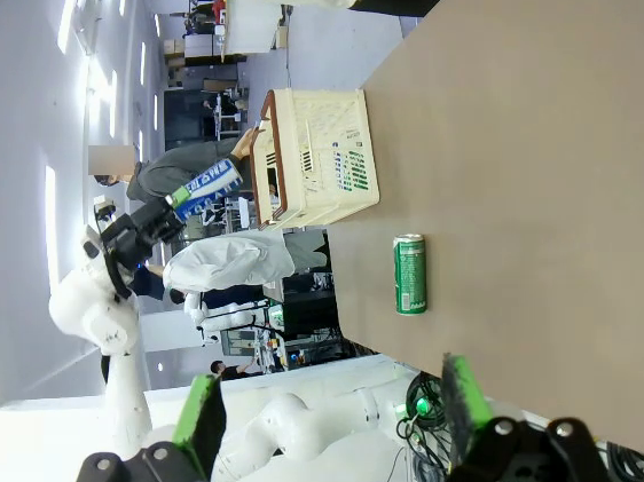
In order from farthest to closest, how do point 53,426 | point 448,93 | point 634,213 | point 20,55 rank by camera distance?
1. point 20,55
2. point 53,426
3. point 448,93
4. point 634,213

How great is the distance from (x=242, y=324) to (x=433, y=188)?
2758mm

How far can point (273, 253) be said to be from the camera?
201.2 cm

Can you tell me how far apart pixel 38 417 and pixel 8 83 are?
2170mm

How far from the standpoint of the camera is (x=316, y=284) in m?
3.564

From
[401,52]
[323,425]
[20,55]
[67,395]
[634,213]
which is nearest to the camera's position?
[634,213]

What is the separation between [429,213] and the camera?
660 mm

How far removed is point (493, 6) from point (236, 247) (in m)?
1.660

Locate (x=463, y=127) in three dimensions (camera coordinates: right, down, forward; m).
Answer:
(0.194, -0.159, 0.539)

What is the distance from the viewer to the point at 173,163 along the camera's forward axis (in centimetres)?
193.4

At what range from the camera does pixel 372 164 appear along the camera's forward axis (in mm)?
839

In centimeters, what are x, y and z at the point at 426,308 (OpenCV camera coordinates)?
(18.0, 11.6, 69.4)

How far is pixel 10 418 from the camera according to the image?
152.2 cm

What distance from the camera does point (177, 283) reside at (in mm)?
1877

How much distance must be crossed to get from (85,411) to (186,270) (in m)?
0.854

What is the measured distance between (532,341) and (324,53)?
3442 millimetres

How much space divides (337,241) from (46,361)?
8.441ft

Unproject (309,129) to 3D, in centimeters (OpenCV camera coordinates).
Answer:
(-2.5, -22.0, 80.5)

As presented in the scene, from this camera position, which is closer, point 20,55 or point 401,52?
point 401,52

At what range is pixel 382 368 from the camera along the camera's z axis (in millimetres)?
1946

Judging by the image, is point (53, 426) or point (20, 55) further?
point (20, 55)

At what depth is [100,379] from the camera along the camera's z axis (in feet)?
11.268
